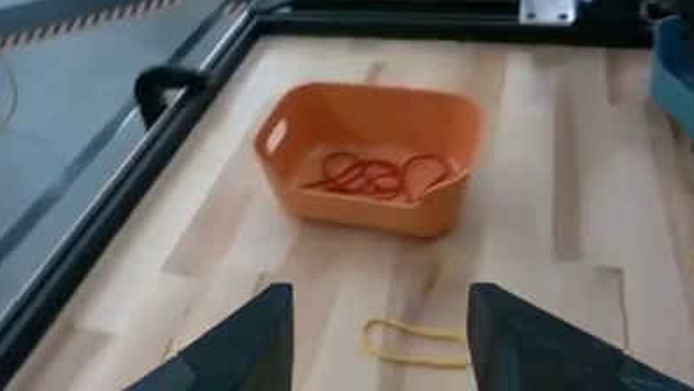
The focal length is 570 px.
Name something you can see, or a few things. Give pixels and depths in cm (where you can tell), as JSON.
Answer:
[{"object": "orange basket", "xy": [375, 158], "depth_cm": 45.9}, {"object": "yellow band", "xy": [417, 346]}]

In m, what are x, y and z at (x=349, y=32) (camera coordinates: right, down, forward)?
(0.002, -0.176, 0.617)

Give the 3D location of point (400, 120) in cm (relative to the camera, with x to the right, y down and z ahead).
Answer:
(4.1, -5.9, 44.5)

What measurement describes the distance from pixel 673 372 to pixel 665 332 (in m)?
0.026

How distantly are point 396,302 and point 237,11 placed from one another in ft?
8.454

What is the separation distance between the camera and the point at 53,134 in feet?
6.926

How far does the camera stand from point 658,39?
45.9 centimetres

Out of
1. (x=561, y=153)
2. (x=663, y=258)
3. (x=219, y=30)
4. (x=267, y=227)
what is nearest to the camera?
(x=663, y=258)

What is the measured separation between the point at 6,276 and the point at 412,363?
5.381ft

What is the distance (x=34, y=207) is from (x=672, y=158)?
1.873 metres

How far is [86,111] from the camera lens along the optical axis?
221.4cm

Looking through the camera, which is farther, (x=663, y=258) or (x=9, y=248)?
(x=9, y=248)

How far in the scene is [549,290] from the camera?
358 mm

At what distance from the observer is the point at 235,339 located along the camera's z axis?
0.262ft

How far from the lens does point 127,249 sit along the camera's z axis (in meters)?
0.419

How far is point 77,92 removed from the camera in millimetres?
2323

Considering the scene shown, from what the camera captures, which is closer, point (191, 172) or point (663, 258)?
point (663, 258)

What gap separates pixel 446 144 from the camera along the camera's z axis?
44.1 cm
